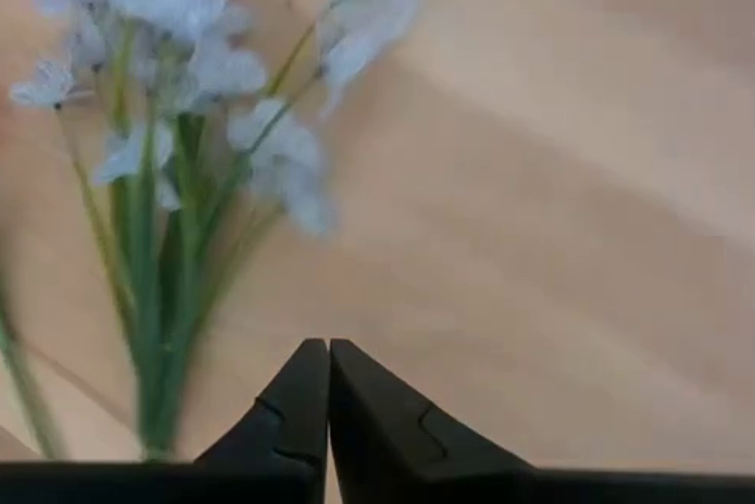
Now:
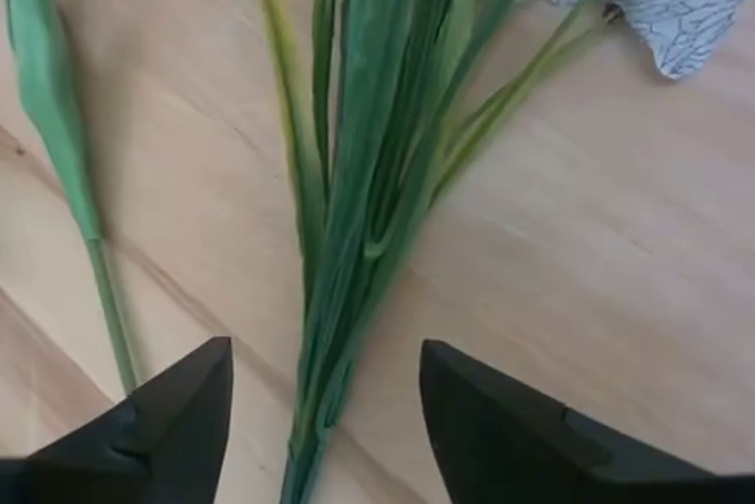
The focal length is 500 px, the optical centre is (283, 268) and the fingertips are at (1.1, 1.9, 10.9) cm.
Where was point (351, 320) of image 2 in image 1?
[163, 386]
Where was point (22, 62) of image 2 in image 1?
out of view
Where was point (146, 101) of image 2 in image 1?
[31, 251]
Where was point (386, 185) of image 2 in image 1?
[169, 309]
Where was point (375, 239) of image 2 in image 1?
[167, 340]
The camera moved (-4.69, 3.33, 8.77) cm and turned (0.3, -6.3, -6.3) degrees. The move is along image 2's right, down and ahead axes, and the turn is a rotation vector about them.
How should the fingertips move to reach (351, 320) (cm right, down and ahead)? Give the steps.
In image 1: (163, 386)
Lens distortion: small
With the camera's turn undone = (163, 386) rotated by (-0.3, 6.3, 6.3) degrees = (208, 376)
Shift in x = 208 - 351 = -143 px
Pixels from centre = 208 - 283 = -75 px
Depth = (focal length · move right - pixels from centre · move ahead) / shift = (500 · (-4.69) - (-75) · 8.77) / (-143) = (-2345 - (-657.75)) / (-143) = -1687.25 / (-143) = 11.8 cm
Right of the camera = (x - centre x) · depth / focal length = (351 - 283) · 11.8 / 500 = 1.6 cm
Down from the camera = (y - centre y) · depth / focal length = (320 - 268) · 11.8 / 500 = 1.2 cm
From the fingertips = (right, down, depth) - fingertips = (1.6, 1.2, 11.8) - (1.1, 1.9, 10.9) = (0.5, -0.7, 0.9) cm
If I closed now, would that point be between the fingertips? maybe
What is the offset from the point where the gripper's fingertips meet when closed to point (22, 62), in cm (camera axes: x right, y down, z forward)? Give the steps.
In image 1: out of view, so can't triangulate
Depth ≈ 14.7 cm
Right of the camera = (x - centre x) · depth / focal length = (22 - 283) · 14.7 / 500 = -7.7 cm
Down from the camera = (y - centre y) · depth / focal length = (62 - 268) · 14.7 / 500 = -6.1 cm
From the fingertips = (right, down, depth) - fingertips = (-7.7, -6.1, 14.7) - (1.1, 1.9, 10.9) = (-8.8, -8.0, 3.8) cm
If I closed now, would that point be between the fingertips? no
